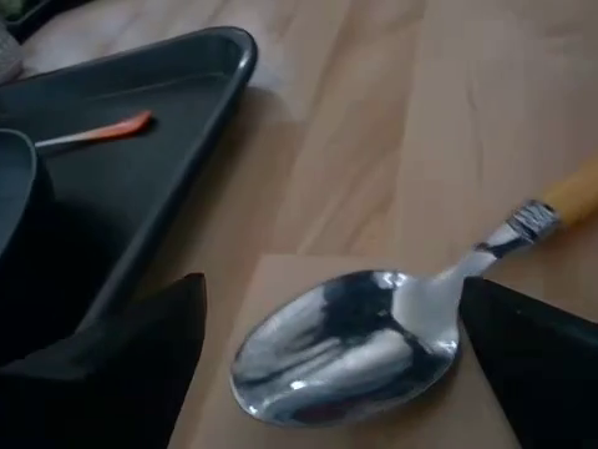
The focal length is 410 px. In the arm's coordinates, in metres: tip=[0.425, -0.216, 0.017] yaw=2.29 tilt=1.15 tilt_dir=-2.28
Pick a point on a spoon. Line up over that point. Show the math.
Spoon: pixel (355, 343)
Where the gripper would land: (354, 323)
Offset right in the picture: about 0.000 m
Offset up in the picture: about -0.006 m
Picture right, in the arm's axes = (cos(yaw), sin(yaw)) = (cos(2.29), sin(2.29)) = (-0.659, 0.752)
Picture up, in the arm's axes = (-sin(yaw), cos(yaw)) = (-0.752, -0.659)
Move = offset right * picture right + offset up * picture up = 0.000 * (-0.659, 0.752) + (-0.006) * (-0.752, -0.659) = (0.005, 0.004) m
New position = tip + move = (0.425, -0.216) + (0.005, 0.004) = (0.430, -0.212) m
Distance to move = sqrt(0.005^2 + 0.004^2) = 0.006 m
Lined up before moving (within 0.02 m)? 0.006 < 0.02, so yes
